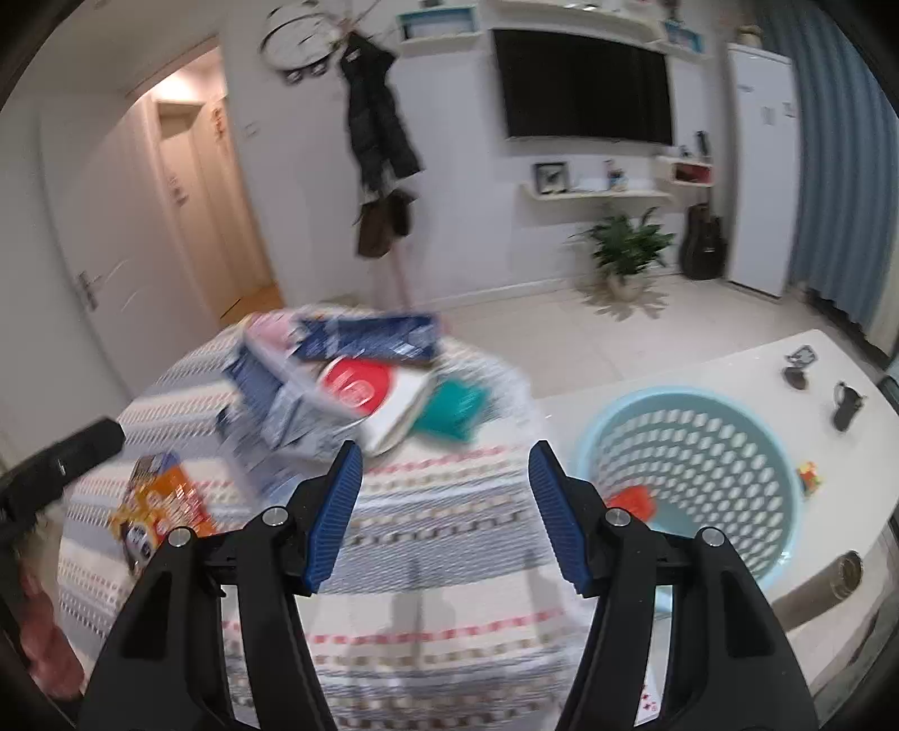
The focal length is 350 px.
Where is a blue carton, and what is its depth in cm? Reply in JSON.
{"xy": [371, 337], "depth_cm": 28.2}
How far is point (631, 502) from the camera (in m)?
0.40
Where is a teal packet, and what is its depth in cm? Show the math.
Position in the image: (455, 407)
Endpoints: (437, 440), (473, 383)
Apparent size = √((473 − 437)² + (440 − 383)²) = 67 px
Real size ≈ 5.1 cm
Distance from the camera = focal length × real size ÷ apparent size = 350 × 5.1 ÷ 67 = 26.6 cm
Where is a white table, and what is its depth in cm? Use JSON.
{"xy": [731, 365], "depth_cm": 68.9}
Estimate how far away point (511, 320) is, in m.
1.77
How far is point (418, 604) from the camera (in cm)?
16.5
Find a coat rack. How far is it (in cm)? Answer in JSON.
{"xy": [382, 140], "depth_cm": 107.5}
